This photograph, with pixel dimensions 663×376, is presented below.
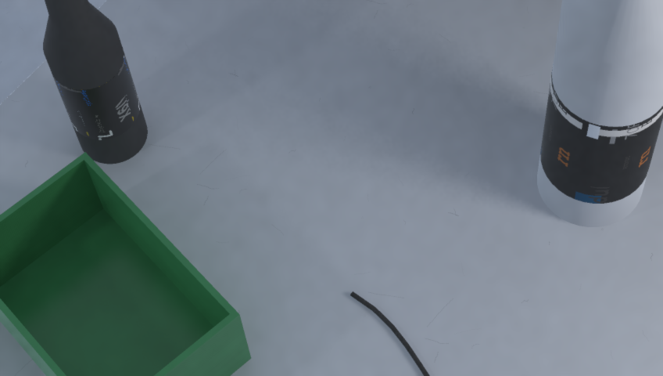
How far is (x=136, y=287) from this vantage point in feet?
3.791

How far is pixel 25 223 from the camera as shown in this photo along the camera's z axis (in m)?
1.127

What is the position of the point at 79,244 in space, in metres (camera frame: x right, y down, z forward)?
(-0.210, 0.047, 1.178)

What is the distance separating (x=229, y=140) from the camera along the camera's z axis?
1225 millimetres

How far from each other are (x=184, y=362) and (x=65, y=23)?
0.270 meters

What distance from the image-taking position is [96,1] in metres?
2.212

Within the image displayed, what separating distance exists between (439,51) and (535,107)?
0.333 feet

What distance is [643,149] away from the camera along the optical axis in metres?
1.074

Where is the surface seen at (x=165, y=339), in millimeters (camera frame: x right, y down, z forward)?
(-133, 121, 1131)

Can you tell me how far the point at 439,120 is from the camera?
1.223m

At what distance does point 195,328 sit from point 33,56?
1.132 meters

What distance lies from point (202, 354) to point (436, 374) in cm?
18.8

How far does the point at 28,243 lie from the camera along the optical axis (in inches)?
45.23

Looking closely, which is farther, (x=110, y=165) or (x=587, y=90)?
(x=110, y=165)

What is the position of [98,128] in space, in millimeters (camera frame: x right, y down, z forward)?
(-193, -49, 1169)

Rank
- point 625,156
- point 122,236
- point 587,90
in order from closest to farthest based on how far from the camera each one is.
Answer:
point 587,90 → point 625,156 → point 122,236

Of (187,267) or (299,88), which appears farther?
(299,88)

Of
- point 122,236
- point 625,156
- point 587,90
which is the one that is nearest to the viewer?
point 587,90

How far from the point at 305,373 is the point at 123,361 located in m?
0.145

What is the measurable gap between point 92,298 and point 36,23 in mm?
1131

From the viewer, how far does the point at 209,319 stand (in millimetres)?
1132

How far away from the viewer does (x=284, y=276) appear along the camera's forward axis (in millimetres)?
1157
